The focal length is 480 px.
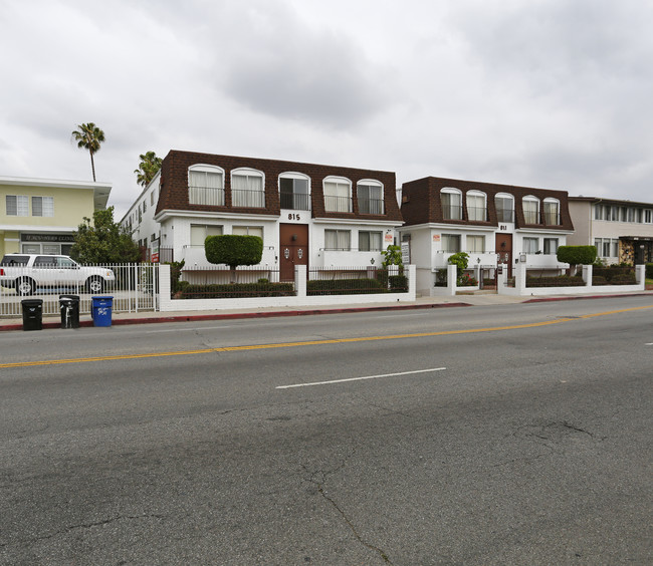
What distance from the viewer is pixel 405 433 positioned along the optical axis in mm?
4738

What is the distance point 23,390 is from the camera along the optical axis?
636 centimetres

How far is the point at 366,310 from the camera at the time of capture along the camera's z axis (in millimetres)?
20703

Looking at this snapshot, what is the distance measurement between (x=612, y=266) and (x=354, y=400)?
3588 centimetres

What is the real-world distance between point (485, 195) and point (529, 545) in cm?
3519

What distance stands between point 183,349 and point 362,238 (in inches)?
882

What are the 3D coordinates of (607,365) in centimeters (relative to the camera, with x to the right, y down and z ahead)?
(470, 139, 796)

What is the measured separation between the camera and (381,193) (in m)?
31.6

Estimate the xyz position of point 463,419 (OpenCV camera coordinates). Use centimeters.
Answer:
(148, 148, 512)

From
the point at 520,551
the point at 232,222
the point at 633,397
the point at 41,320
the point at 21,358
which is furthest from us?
the point at 232,222

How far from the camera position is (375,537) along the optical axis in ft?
9.73

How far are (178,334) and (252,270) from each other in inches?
541

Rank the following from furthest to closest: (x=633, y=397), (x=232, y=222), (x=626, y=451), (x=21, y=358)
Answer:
1. (x=232, y=222)
2. (x=21, y=358)
3. (x=633, y=397)
4. (x=626, y=451)

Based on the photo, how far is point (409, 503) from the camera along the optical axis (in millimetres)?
3369

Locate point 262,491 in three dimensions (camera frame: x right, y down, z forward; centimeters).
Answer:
(-47, 154, 352)

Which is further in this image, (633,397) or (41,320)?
(41,320)

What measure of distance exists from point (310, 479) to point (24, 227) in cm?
3310

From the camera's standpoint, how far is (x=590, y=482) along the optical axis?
3.72 meters

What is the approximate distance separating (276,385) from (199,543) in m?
3.69

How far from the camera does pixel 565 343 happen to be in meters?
10.4

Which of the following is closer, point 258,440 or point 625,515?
point 625,515

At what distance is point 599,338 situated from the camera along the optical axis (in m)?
11.1

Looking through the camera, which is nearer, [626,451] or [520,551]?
[520,551]
